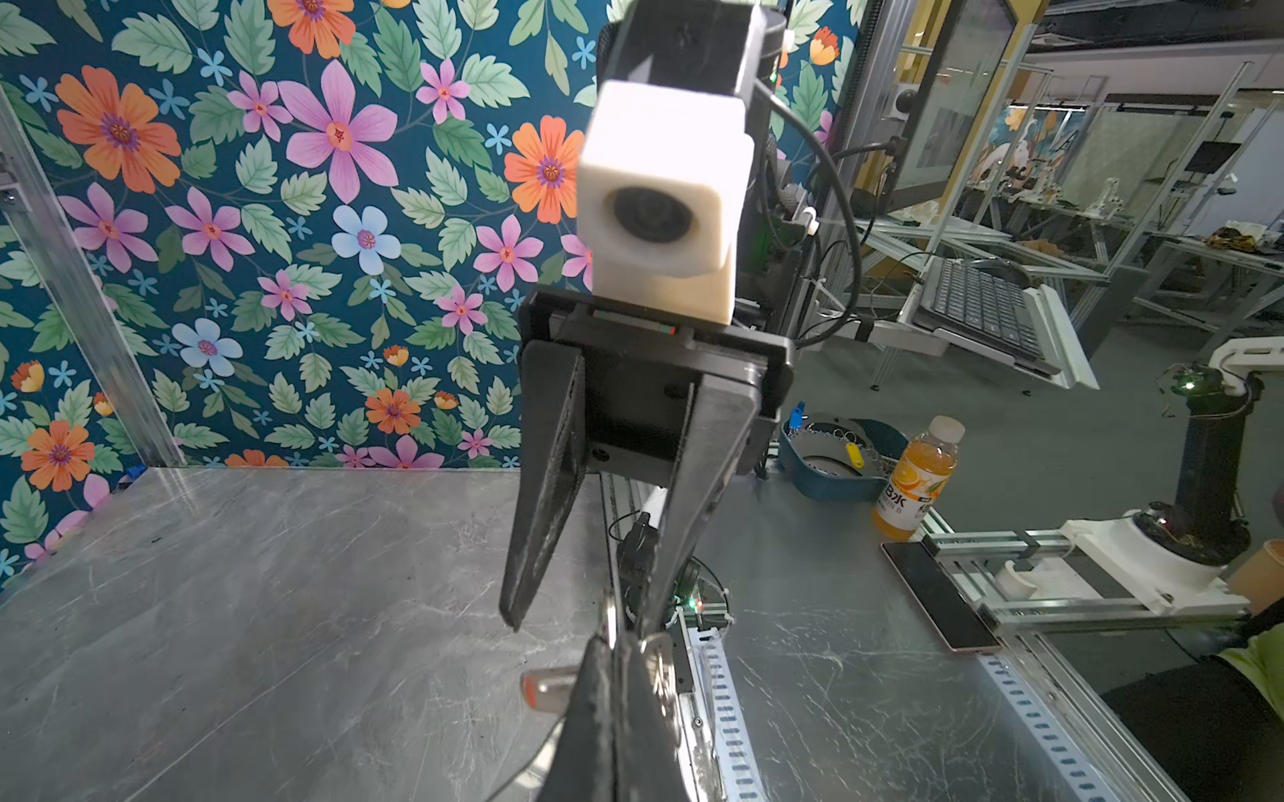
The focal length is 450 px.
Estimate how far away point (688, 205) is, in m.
0.09
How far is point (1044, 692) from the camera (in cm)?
55.7
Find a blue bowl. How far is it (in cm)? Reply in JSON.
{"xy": [833, 458], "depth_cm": 83.7}
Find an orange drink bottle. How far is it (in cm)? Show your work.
Position in the image: (917, 478)
Edges: (886, 536), (952, 419)
Apparent span = √((952 - 886)² + (536 - 419)²) = 134 px
Actual span ≈ 20.3 cm
Depth = focal length · actual span / apparent span = 450 · 20.3 / 134 = 68.2 cm
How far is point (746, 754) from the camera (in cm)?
46.6
